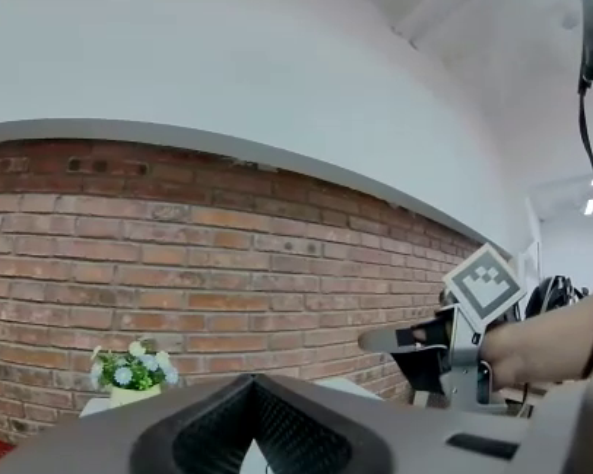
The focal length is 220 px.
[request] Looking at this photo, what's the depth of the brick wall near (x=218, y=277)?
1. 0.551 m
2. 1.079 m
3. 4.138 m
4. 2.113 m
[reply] 1. 0.551 m
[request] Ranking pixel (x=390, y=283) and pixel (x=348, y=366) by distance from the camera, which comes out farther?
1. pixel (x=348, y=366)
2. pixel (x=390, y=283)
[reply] 2. pixel (x=390, y=283)
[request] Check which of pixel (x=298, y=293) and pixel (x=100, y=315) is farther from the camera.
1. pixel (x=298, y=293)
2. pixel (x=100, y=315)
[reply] 1. pixel (x=298, y=293)
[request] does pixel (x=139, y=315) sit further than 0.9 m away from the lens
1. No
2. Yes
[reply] 1. No
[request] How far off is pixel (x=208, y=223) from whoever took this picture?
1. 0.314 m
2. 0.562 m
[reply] 2. 0.562 m
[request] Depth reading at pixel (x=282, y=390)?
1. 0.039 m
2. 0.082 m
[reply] 2. 0.082 m
